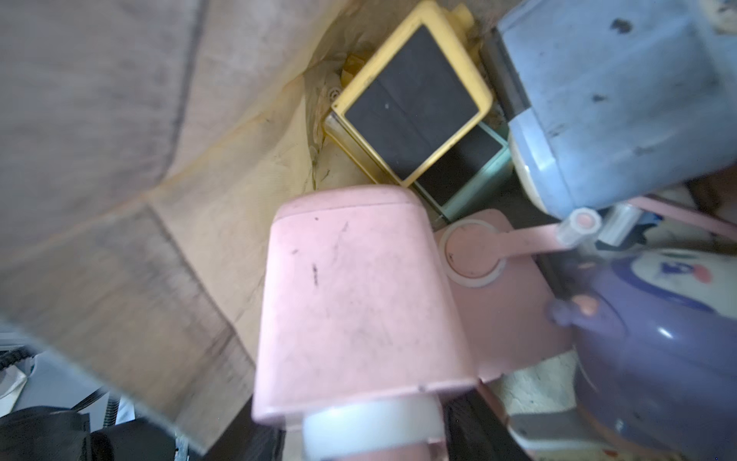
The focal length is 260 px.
Query: In this picture, how far from the camera is the blurred pink sharpener seen at (358, 304)? [centimeters]
Result: Along the camera's viewing axis, the blurred pink sharpener seen at (358, 304) is 6.4 cm out.
Query: Work out how far point (635, 130) is from the camera's viewpoint. [centimeters]
Result: The estimated depth of point (635, 130) from the camera is 9.0 cm.
Query: Say the depth of point (554, 347). [centimeters]
Result: The distance between the lens and point (554, 347) is 12.2 cm.
Query: Assess if point (613, 249) is at a larger distance from the camera than point (594, 66).
Result: Yes
Query: Judging from the image, how far is the blurred pink sharpener seen at (358, 304) from point (594, 66)? [centimeters]
Result: The 3D distance between the blurred pink sharpener seen at (358, 304) and point (594, 66) comes to 11.3 cm.
Query: Measure the straight-line distance from point (493, 45) to point (182, 402). [centimeters]
Result: The estimated distance from point (182, 402) to point (493, 45) is 16.6 cm.
